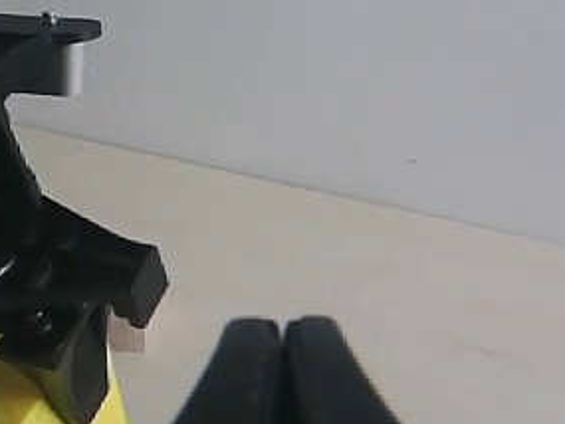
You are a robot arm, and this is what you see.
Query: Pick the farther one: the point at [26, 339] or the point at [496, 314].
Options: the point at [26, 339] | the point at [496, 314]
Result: the point at [496, 314]
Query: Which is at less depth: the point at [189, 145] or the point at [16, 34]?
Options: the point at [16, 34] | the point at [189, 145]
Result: the point at [16, 34]
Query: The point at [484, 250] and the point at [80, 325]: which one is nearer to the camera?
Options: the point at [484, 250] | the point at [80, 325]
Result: the point at [80, 325]
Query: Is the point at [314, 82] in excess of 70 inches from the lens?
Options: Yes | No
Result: No
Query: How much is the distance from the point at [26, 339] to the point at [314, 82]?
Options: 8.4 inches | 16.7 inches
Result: 16.7 inches
